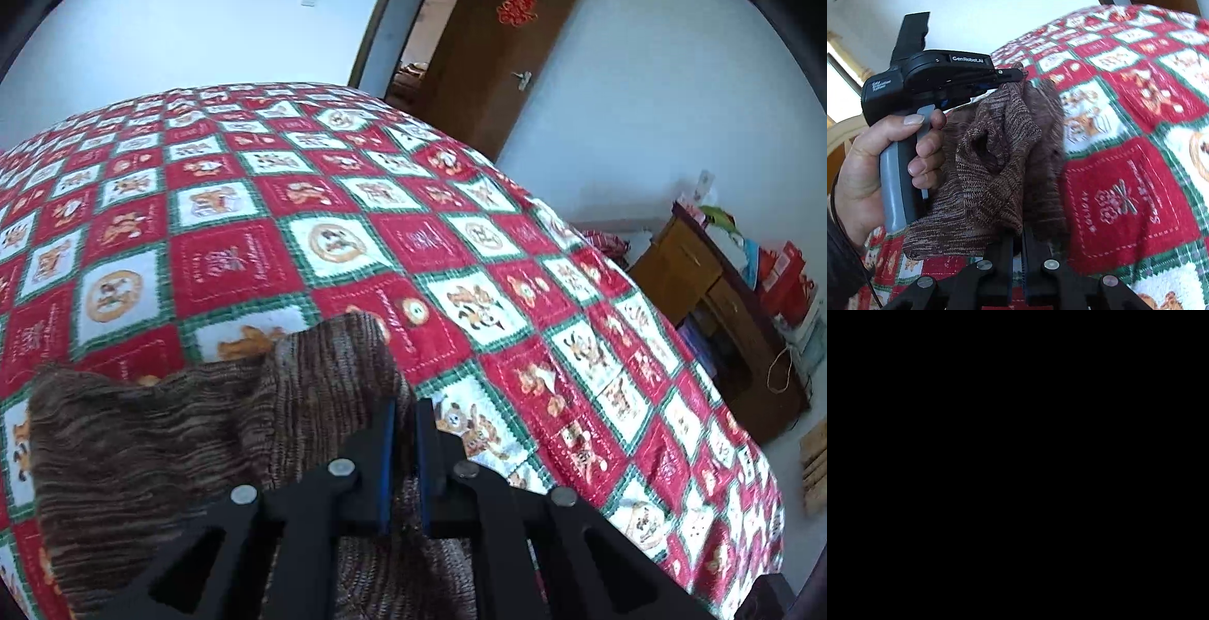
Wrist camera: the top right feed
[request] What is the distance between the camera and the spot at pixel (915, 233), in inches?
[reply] 5.3 inches.
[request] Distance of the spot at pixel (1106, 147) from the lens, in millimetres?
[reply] 161 millimetres.
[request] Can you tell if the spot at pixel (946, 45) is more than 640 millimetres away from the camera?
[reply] Yes.
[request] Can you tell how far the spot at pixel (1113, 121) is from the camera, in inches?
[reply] 7.0 inches.
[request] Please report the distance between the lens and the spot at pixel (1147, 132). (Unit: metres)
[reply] 0.144 metres.
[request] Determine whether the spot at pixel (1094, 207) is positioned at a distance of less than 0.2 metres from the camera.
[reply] Yes.
